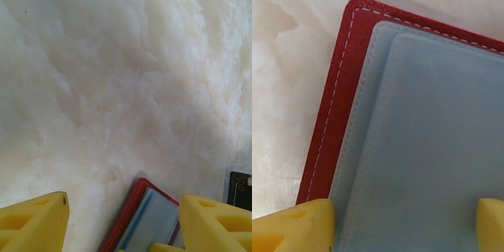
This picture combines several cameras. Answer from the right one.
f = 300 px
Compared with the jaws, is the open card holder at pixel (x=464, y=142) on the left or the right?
right
